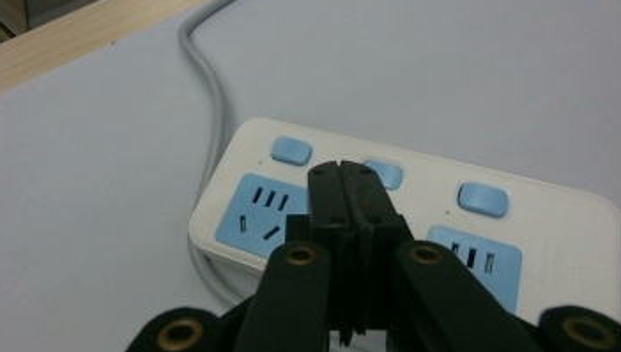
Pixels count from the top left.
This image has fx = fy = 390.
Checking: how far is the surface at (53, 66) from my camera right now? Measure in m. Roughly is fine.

Maybe 0.31 m.

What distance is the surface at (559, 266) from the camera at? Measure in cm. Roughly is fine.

Looks like 14 cm.

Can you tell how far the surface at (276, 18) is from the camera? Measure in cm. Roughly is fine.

I'd estimate 27 cm.

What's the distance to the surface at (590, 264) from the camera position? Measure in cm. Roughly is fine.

It's roughly 14 cm from the lens.

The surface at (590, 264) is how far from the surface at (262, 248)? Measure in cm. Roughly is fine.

About 12 cm.

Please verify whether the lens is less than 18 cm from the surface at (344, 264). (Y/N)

Y

